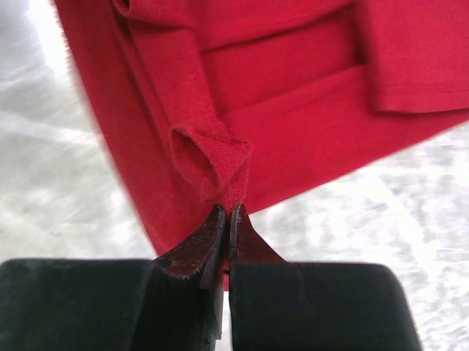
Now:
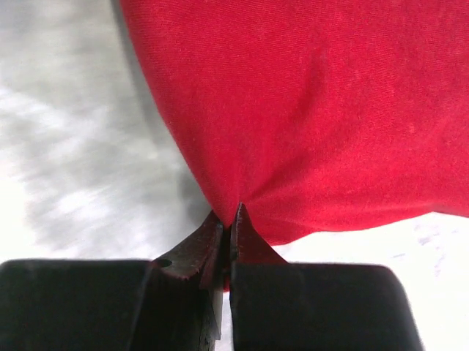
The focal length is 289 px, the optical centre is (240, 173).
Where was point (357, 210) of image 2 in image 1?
[331, 174]
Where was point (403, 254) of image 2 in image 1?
[384, 205]
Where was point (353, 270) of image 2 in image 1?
on the gripper
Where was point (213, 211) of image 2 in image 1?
on the gripper
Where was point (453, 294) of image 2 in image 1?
[447, 235]
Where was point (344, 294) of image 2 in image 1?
on the gripper
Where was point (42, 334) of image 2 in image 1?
on the gripper
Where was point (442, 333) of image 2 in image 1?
[454, 275]
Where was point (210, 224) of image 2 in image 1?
on the gripper
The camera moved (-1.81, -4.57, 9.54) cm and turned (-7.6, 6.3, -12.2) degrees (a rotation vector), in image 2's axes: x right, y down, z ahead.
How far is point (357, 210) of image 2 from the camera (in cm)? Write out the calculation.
Match in image 1: (331, 174)
Lens distortion: small
Corrected for the turn = (331, 174) rotated by (7.6, -6.3, 12.2) degrees = (299, 152)
Disparity in x = 299 - 357 = -58 px
Pixels from centre = 299 - 240 = 59 px
Depth = (focal length · move right - pixels from centre · move ahead) / disparity = (289 · (-1.81) - 59 · 9.54) / (-58) = (-523.09 - 562.86) / (-58) = -1085.95 / (-58) = 18.7 cm
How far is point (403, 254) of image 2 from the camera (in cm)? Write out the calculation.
Match in image 1: (384, 205)
Lens distortion: small
Corrected for the turn = (384, 205) rotated by (7.6, -6.3, 12.2) degrees = (340, 191)
Disparity in x = 340 - 403 = -63 px
Pixels from centre = 340 - 240 = 100 px
Depth = (focal length · move right - pixels from centre · move ahead) / disparity = (289 · (-1.81) - 100 · 9.54) / (-63) = (-523.09 - 954) / (-63) = -1477.09 / (-63) = 23.4 cm
